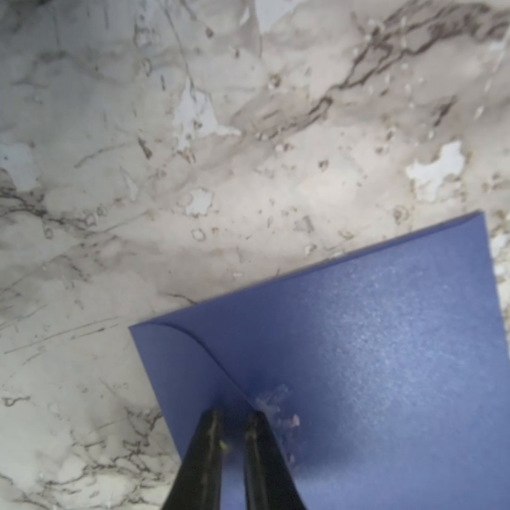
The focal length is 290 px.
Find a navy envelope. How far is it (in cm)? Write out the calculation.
Pixel: (369, 354)
Opposite edges: (168, 425), (509, 360)
Size in the image = √((509 − 168)² + (425 − 360)²) = 347 px
Physical size ≈ 11.2 cm
Distance = focal length × physical size ÷ size in the image = 290 × 11.2 ÷ 347 = 9.4 cm
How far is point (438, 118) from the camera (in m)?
0.079
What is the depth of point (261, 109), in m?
0.083
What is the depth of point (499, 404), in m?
0.091
